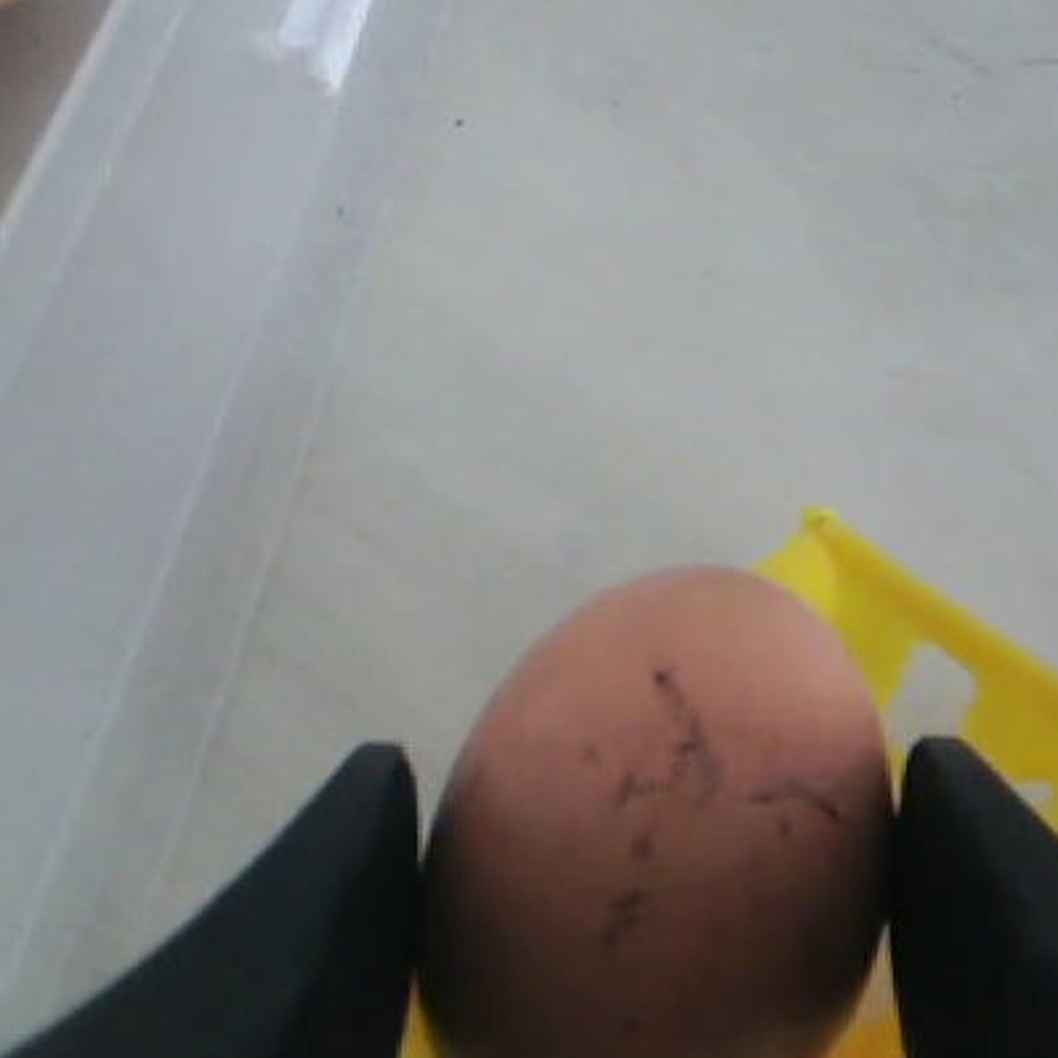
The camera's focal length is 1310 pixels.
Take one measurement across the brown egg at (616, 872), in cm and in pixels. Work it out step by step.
Actual span ≈ 3.9 cm
Edge pixels: (426, 864), (883, 885)
Apparent span = √((883 − 426)² + (885 − 864)²) = 457 px
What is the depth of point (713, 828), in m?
0.10
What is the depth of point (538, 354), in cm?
22.3
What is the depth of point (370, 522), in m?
0.21
